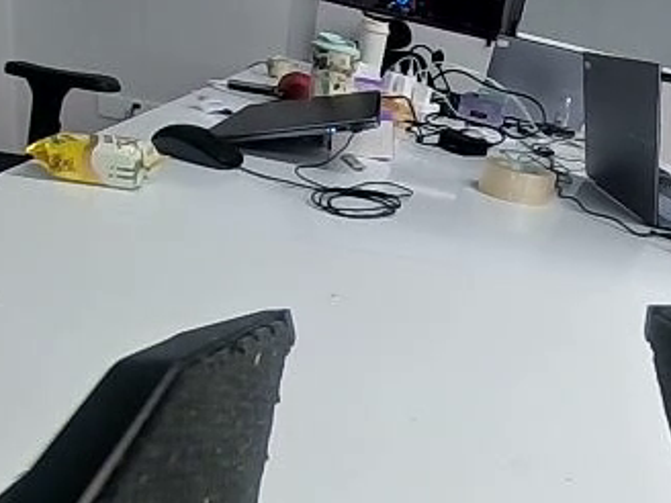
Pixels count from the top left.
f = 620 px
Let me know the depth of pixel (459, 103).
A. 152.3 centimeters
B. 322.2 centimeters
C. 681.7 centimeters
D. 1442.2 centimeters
A

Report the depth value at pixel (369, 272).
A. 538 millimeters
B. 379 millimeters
A

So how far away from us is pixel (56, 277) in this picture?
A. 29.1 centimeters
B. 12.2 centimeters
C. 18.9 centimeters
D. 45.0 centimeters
D

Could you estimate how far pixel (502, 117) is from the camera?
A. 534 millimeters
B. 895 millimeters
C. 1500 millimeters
C

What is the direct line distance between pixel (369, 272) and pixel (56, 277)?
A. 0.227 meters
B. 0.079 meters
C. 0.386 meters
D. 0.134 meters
A

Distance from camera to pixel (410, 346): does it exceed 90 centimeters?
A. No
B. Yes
A

